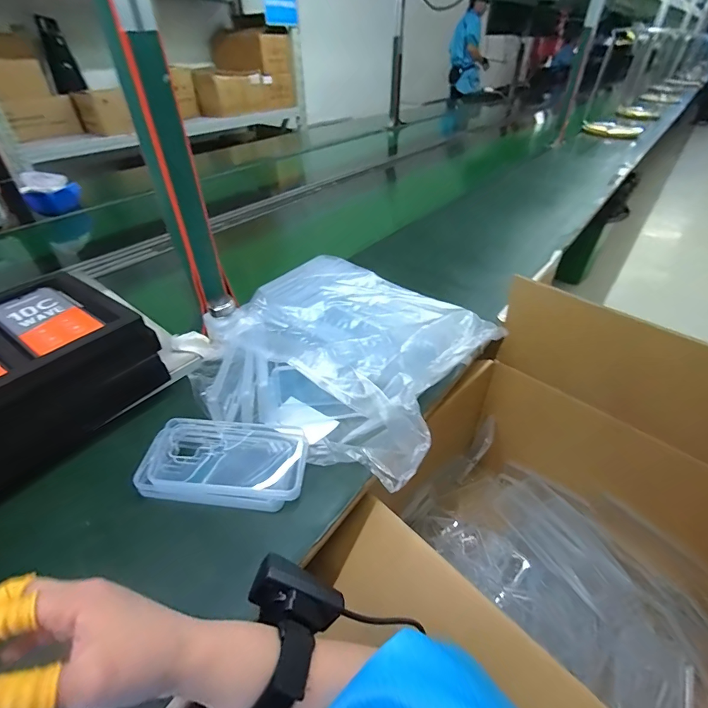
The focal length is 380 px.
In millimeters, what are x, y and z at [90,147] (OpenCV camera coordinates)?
(-1289, -1011, 1860)

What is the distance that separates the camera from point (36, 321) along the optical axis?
49.9cm

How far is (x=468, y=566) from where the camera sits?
0.66 meters

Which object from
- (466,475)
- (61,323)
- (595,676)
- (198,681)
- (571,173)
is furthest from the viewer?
(571,173)

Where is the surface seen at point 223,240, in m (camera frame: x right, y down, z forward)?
(-0.386, -0.335, 1.122)

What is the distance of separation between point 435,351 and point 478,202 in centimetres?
100.5

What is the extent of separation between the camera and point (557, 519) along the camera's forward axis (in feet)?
2.29

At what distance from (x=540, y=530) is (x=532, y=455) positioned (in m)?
0.15

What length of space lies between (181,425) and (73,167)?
2160 mm

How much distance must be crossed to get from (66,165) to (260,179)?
1.13 metres

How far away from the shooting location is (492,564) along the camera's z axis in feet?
2.20

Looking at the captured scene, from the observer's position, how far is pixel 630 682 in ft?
1.76

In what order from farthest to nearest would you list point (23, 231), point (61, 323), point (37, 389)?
point (23, 231), point (61, 323), point (37, 389)

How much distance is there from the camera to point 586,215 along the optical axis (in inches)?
43.59

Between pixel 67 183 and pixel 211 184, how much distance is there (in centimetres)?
45.1

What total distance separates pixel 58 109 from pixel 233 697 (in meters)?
2.61

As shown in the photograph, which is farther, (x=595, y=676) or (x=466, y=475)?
(x=466, y=475)

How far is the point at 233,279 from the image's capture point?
1.21m

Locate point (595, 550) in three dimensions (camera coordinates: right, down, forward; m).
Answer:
(0.404, 0.330, 0.636)

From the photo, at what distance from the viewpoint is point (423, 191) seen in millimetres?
1331

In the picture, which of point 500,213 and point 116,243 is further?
point 500,213

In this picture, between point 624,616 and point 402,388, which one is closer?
point 402,388

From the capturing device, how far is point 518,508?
0.75 m
